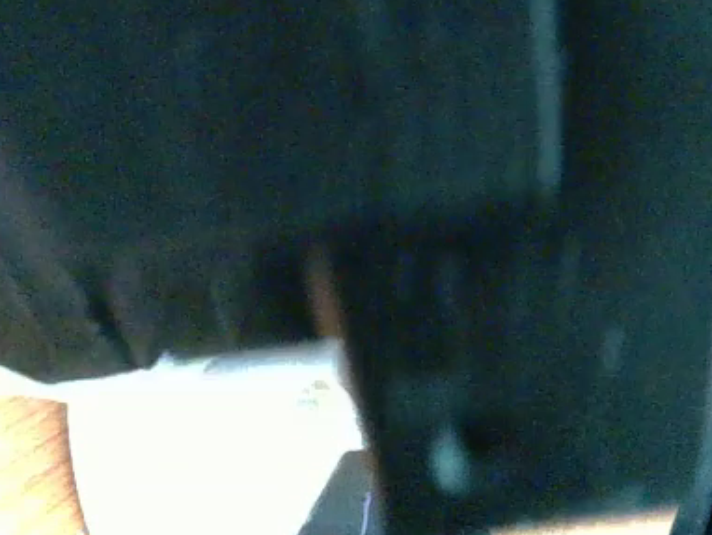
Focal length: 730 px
Input: Need the closer of the spot at pixel (164,509) and the spot at pixel (360,493) to the camera.
Output: The spot at pixel (360,493).
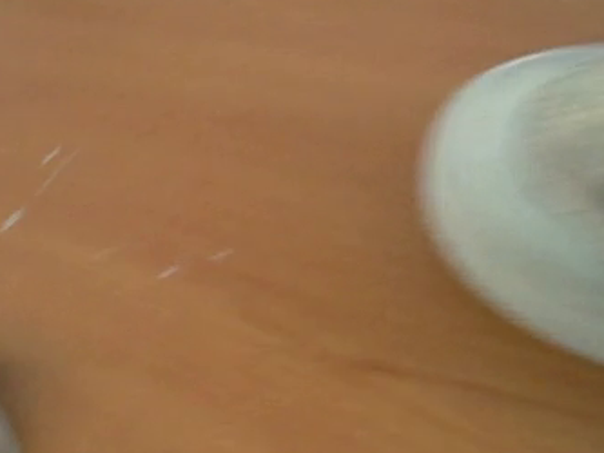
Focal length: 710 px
Input: Need the closer of the spot at pixel (601,265) and the spot at pixel (238,62) to the camera.
Output: The spot at pixel (601,265).
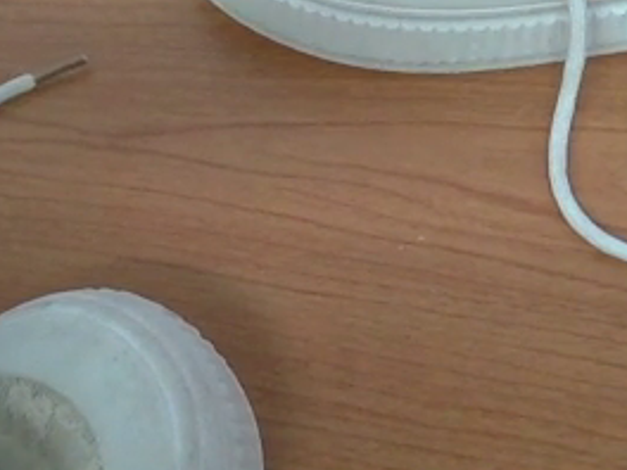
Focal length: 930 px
Input: Need the closer of the spot at pixel (324,1) and the spot at pixel (72,452) to the camera.
Output: The spot at pixel (72,452).
